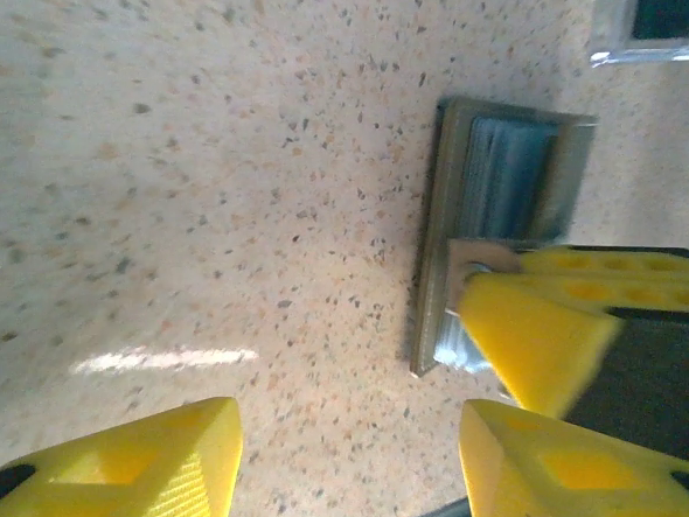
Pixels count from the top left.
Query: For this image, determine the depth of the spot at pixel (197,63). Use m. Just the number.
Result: 0.100
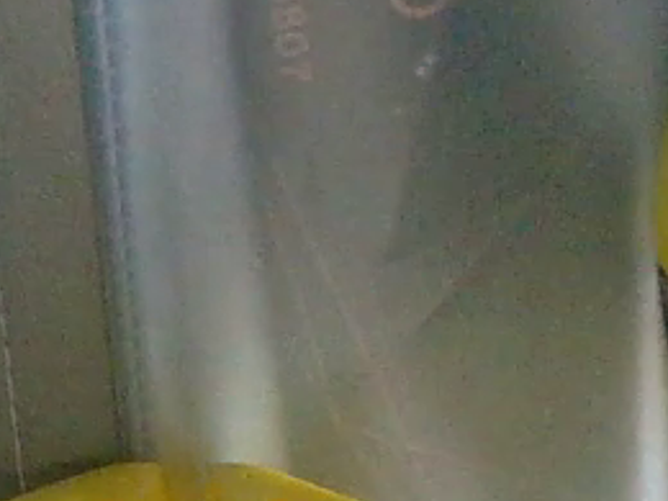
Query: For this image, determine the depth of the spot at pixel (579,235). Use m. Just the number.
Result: 0.098
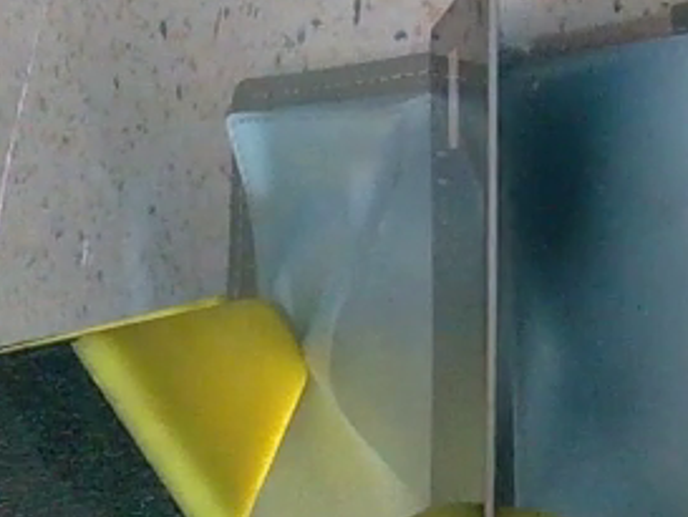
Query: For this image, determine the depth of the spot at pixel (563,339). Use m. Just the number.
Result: 0.115
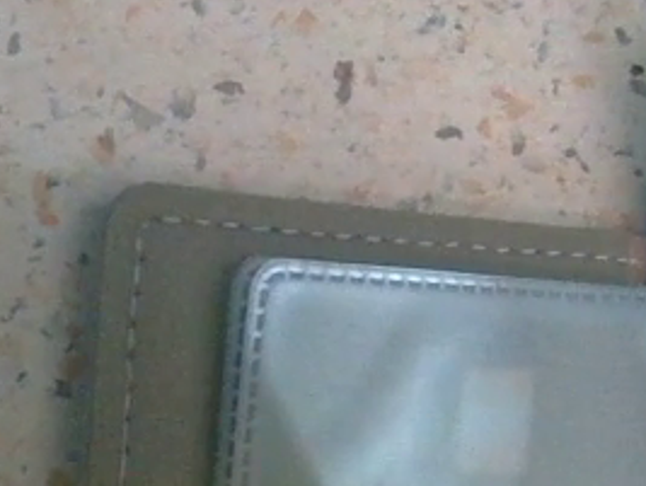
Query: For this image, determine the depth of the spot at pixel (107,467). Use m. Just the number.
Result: 0.088
